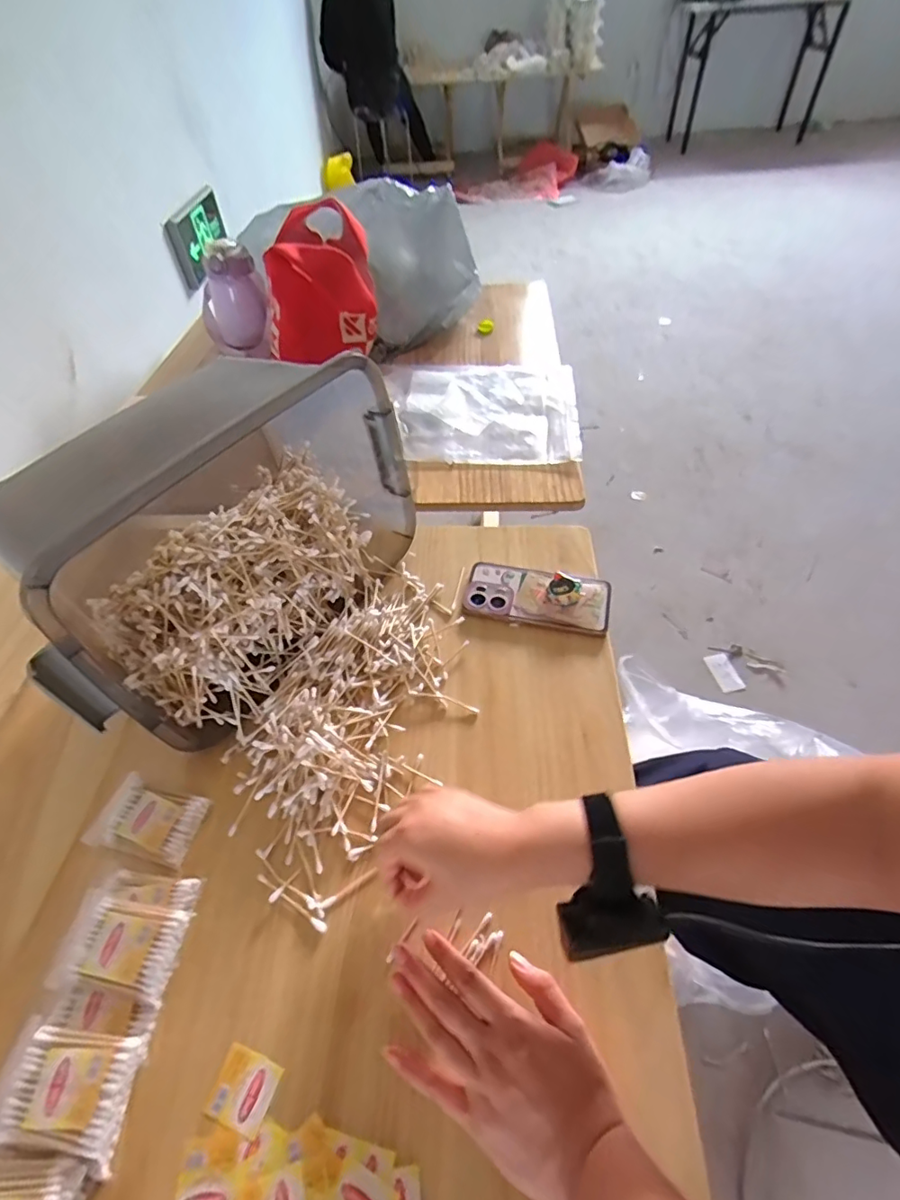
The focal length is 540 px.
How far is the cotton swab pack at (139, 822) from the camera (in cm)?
47.7
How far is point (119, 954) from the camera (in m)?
0.399
